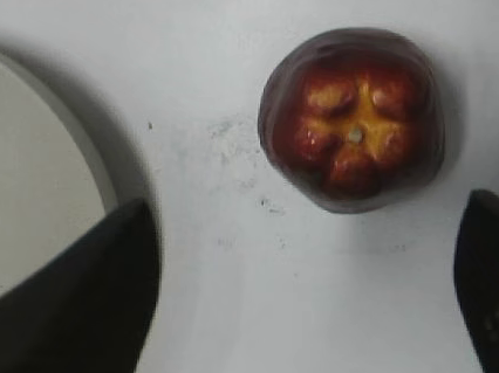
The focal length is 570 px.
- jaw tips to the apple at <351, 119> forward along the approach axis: 5.6 cm.
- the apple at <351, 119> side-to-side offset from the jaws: 1.4 cm right.
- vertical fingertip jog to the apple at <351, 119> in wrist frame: 0.3 cm up.
